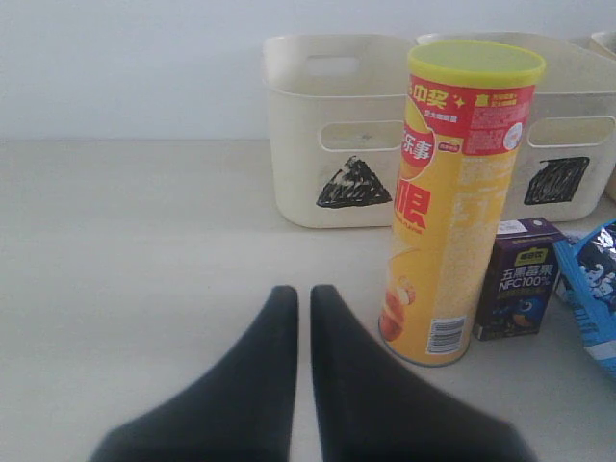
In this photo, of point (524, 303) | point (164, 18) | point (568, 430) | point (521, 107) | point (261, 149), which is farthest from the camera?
point (261, 149)

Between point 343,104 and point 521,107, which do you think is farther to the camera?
point 343,104

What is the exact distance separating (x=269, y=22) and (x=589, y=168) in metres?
0.40

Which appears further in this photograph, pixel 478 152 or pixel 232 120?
pixel 232 120

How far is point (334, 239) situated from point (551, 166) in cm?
21.2

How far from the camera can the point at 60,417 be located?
0.30 m

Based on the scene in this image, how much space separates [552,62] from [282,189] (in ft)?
1.20

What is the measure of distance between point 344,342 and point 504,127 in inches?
7.34

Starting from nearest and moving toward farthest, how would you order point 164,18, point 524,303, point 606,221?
point 524,303, point 606,221, point 164,18

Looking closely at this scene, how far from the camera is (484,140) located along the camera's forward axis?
0.24 metres

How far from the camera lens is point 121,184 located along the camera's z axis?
0.57 m

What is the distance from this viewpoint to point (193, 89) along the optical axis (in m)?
0.65

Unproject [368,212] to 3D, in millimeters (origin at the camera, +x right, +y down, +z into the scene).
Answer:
(62, 2, 473)

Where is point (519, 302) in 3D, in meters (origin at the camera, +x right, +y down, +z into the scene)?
(0.151, 0.066, 0.338)

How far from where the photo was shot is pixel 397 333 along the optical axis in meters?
0.33

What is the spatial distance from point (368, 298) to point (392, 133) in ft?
1.05

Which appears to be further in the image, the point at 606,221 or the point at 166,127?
the point at 166,127

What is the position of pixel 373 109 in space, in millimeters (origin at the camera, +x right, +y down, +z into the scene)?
(57, -85, 402)

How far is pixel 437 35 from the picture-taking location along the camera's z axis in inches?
23.69

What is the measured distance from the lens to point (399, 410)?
0.202ft

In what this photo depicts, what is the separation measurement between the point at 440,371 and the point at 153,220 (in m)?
0.32

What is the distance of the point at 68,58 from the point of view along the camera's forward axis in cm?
62.0

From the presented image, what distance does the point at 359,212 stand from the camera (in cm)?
47.2
